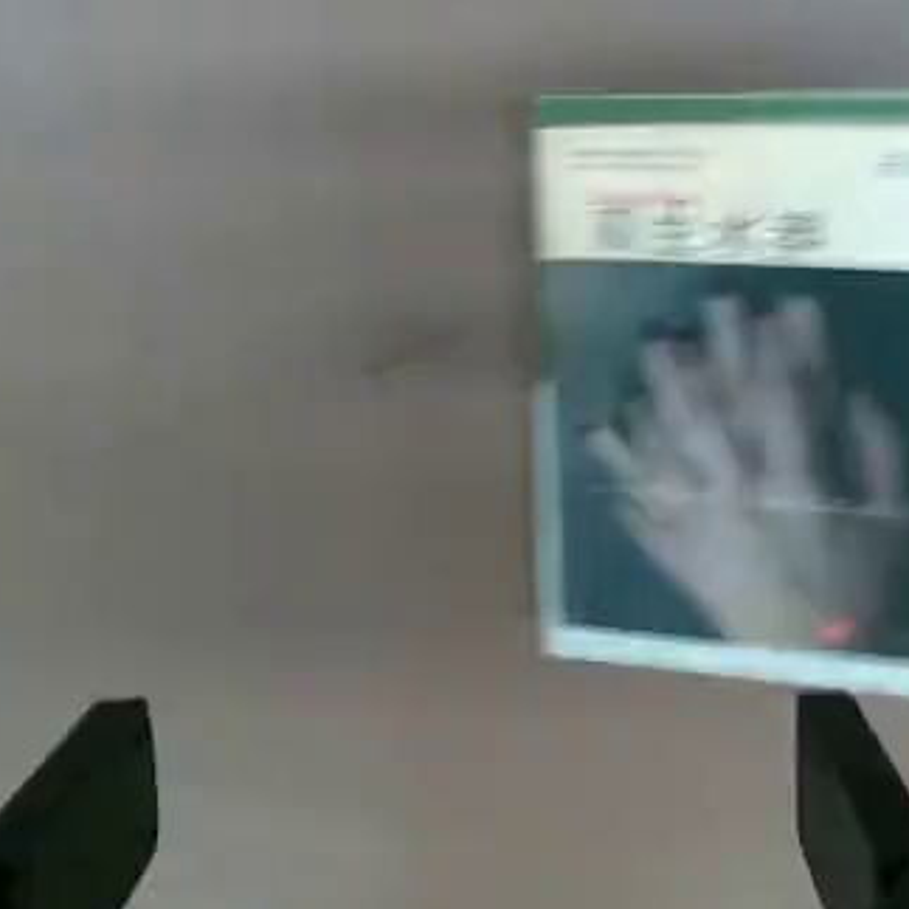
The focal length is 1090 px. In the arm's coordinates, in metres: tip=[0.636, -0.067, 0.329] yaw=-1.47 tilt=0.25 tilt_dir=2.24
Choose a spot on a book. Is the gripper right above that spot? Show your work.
Book: at (772, 395)
Where the gripper would land: (674, 285)
Offset right in the image: about 0.038 m
Offset up in the image: about -0.042 m
Image right, in the arm's axes = (cos(yaw), sin(yaw)) = (cos(-1.47), sin(-1.47)) = (0.101, -0.995)
Image up, in the arm's axes = (-sin(yaw), cos(yaw)) = (0.995, 0.101)
Move = offset right * image right + offset up * image up = 0.038 * (0.101, -0.995) + (-0.042) * (0.995, 0.101) = (-0.038, -0.042) m
New position = tip + move = (0.636, -0.067) + (-0.038, -0.042) = (0.598, -0.109) m
Length of the move = sqrt((-0.038)^2 + (-0.042)^2) = 0.057 m
Lined up (within 0.02 m)? 0.057 >= 0.02, so no
